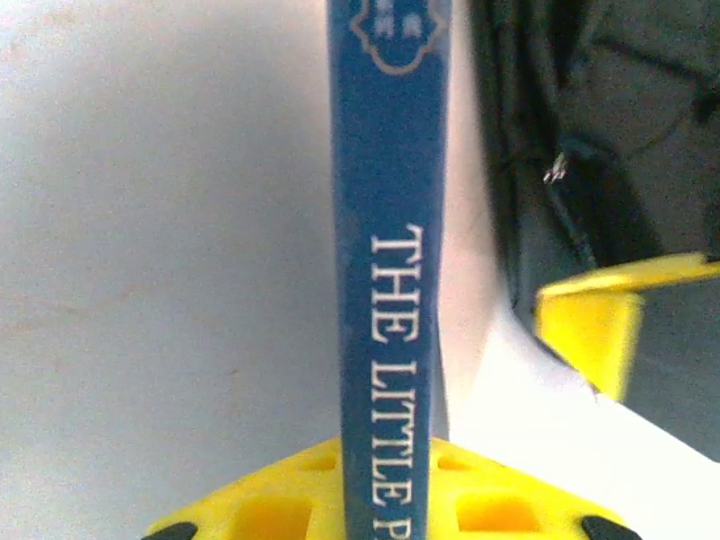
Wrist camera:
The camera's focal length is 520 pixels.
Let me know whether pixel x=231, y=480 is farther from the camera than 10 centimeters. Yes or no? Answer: Yes
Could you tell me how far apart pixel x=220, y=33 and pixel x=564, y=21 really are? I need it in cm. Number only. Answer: 15.2
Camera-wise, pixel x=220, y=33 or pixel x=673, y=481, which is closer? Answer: pixel x=220, y=33
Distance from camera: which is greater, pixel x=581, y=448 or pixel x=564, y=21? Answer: pixel x=581, y=448
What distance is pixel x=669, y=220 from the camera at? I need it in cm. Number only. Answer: 32.1
